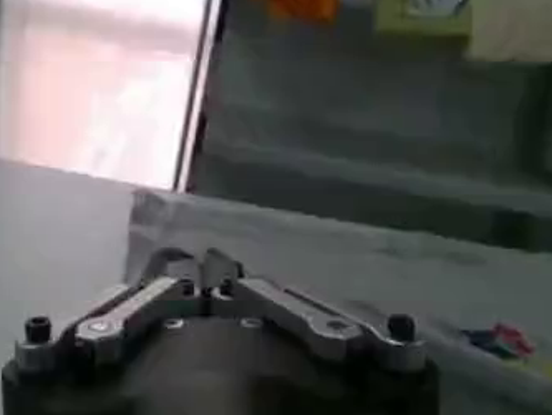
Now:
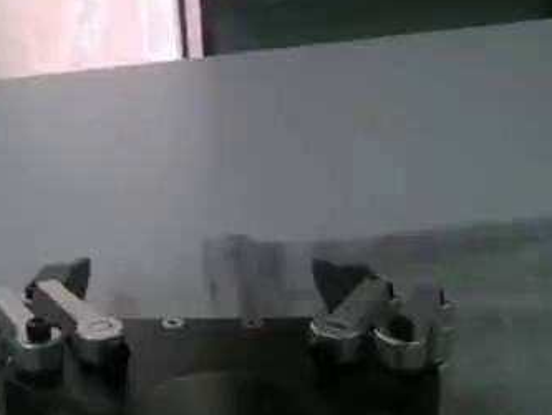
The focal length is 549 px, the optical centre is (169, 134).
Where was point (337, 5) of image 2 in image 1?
[307, 205]
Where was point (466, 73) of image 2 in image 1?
[338, 245]
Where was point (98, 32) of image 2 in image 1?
[103, 170]
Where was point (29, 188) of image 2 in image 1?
[38, 225]
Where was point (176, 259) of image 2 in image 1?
[115, 279]
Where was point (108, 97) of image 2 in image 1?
[102, 193]
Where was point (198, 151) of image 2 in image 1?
[148, 236]
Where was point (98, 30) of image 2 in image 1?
[103, 169]
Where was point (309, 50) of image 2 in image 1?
[244, 205]
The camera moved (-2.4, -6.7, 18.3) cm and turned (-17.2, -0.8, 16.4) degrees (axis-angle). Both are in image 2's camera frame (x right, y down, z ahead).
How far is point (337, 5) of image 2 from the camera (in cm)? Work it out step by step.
In image 1: (307, 205)
Lens distortion: small
Without the rotation = (307, 205) rotated by (17.2, 0.8, -16.4) degrees = (308, -3)
Shift in x = 308 − 337 = -29 px
Pixels from centre = 308 − 169 = 139 px
Depth = (focal length × move right − pixels from centre × move ahead) ÷ shift = (549 × (-2.4) − 139 × 18.3) ÷ (-29) = (-1317.6 − 2543.7) ÷ (-29) = -3861.3 ÷ (-29) = 133.1 cm
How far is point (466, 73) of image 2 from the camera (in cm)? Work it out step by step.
In image 1: (338, 245)
Lens distortion: small
Without the rotation = (338, 245) rotated by (17.2, 0.8, -16.4) degrees = (347, 27)
Shift in x = 347 − 466 = -119 px
Pixels from centre = 347 − 169 = 178 px
Depth = (focal length × move right − pixels from centre × move ahead) ÷ shift = (549 × (-2.4) − 178 × 18.3) ÷ (-119) = (-1317.6 − 3257.4) ÷ (-119) = -4575 ÷ (-119) = 38.4 cm
